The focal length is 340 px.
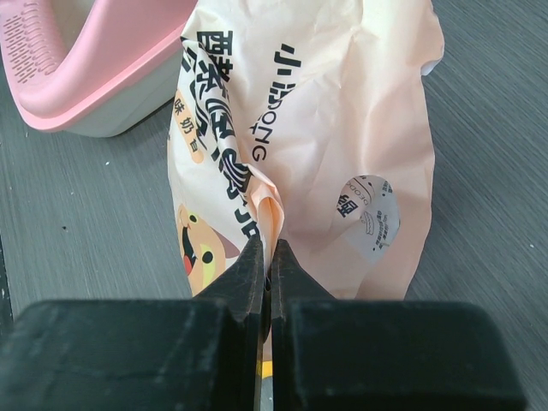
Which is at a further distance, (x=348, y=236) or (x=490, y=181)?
(x=490, y=181)

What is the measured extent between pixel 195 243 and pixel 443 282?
0.652ft

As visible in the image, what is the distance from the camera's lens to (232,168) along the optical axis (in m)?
0.14

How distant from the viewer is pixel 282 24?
163mm

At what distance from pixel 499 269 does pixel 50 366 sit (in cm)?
29.9

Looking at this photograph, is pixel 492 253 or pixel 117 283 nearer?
pixel 492 253

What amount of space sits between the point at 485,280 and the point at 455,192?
74 mm

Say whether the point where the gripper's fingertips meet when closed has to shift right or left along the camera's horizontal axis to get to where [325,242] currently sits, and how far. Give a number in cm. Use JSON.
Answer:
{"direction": "right", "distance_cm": 2.7}

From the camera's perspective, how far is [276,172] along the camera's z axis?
0.486 ft

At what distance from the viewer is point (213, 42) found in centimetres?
16.4

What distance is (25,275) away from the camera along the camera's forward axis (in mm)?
418

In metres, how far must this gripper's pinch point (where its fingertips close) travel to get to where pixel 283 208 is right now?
0.02

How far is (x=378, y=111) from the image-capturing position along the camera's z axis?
0.509ft

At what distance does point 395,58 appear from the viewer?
0.515ft

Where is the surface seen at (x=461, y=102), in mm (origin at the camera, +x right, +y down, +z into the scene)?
(167, -92, 297)

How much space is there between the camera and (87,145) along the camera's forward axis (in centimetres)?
44.3

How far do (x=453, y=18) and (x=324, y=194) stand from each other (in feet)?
0.93

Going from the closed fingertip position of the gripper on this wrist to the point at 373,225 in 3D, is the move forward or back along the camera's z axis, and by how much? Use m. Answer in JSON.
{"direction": "forward", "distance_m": 0.023}

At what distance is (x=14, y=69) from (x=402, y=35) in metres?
0.43

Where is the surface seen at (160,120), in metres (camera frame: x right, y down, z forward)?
(-0.141, -0.104, 0.410)

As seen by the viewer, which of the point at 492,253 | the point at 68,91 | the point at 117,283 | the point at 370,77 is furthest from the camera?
the point at 117,283

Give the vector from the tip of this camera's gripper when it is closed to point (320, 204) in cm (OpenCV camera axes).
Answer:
(2.4, -1.8, 0.6)

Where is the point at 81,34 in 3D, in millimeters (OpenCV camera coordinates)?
(-179, -158, 307)

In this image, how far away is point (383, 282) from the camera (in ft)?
0.62

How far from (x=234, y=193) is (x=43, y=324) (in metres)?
0.12

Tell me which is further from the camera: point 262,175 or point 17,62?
point 17,62

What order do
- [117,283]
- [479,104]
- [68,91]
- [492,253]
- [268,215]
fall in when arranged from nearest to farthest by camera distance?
1. [268,215]
2. [492,253]
3. [479,104]
4. [68,91]
5. [117,283]
